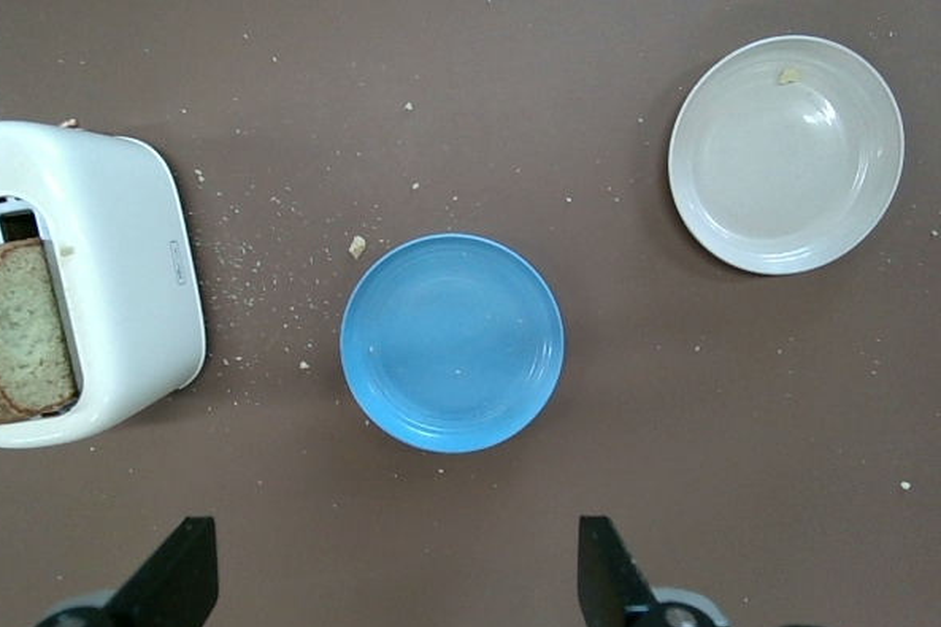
Along the line the hand is pointing, how far ahead of the fingertips does the blue plate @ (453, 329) lie?
a: 8.7 inches
b: 15.8 inches
b: 15.8 inches
Along the line the hand is pointing, how far ahead of the fingertips does the white toaster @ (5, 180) lie?
a: 3.5 inches
b: 9.5 inches
c: 5.8 inches
b: 9.5 inches
How much should the claw move across and up or down to aim at the white toaster?
a: right by 10.7 inches / down by 4.6 inches
b: left by 10.7 inches / up by 4.6 inches
c: left by 10.7 inches / down by 4.6 inches
d: right by 10.7 inches / up by 4.6 inches
b: left by 10.7 inches / up by 4.6 inches
Is the blue plate right of the gripper or left of it?
a: right
b: left
a: right
